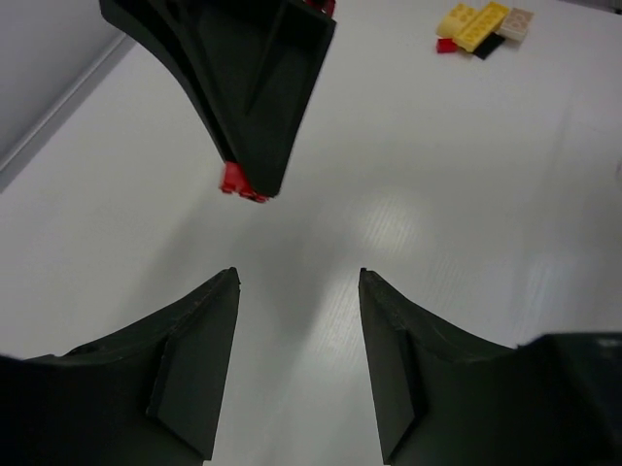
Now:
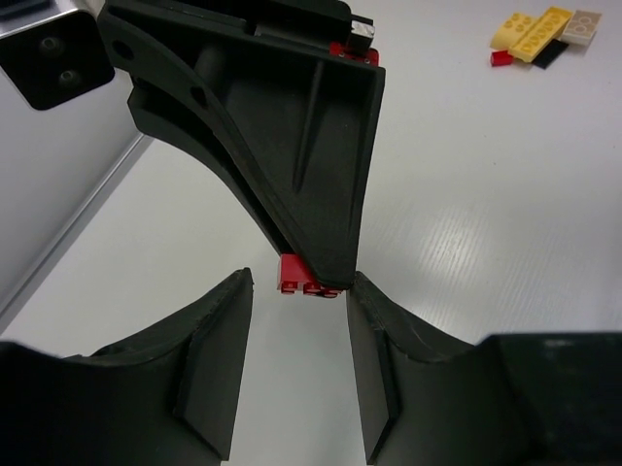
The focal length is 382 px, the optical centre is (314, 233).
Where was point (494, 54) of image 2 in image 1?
[439, 41]
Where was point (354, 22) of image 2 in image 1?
moved
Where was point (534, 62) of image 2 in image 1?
[474, 52]
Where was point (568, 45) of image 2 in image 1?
[504, 39]
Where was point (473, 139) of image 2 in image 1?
[419, 121]
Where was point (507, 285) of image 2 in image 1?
[446, 260]
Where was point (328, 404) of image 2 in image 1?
[275, 375]
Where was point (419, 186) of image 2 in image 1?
[367, 164]
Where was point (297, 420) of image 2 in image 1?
[244, 393]
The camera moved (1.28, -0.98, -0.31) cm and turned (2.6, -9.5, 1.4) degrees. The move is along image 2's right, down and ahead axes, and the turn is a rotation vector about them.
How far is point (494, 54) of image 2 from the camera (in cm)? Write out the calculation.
Same point in image 1: (439, 41)
Lens distortion: small
Corrected for the turn = (439, 41) rotated by (-2.6, 9.5, -1.4) degrees = (505, 46)
Parallax in x = 505 − 494 = 11 px
Pixels from centre = 505 − 314 = 191 px
Depth = (focal length × move right − pixels from centre × move ahead) / parallax = (382 × 1.28 − 191 × (-0.31)) / 11 = (488.96 − (-59.21)) / 11 = 548.17 / 11 = 49.8 cm
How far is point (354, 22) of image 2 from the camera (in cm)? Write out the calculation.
Same point in image 1: it moved, so can't triangulate
Estimated depth ≈ 14.1 cm
